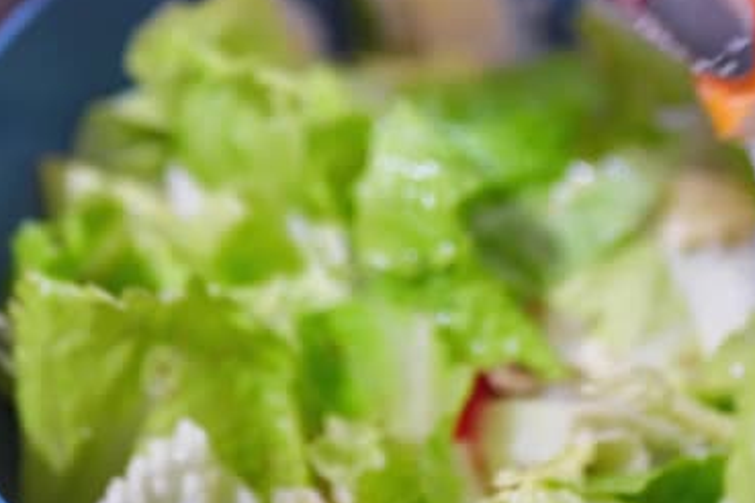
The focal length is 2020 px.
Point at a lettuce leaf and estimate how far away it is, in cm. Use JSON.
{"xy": [569, 217], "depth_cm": 39.5}
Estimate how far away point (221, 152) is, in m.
0.399
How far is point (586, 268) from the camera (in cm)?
39.0
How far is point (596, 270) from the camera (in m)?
0.389
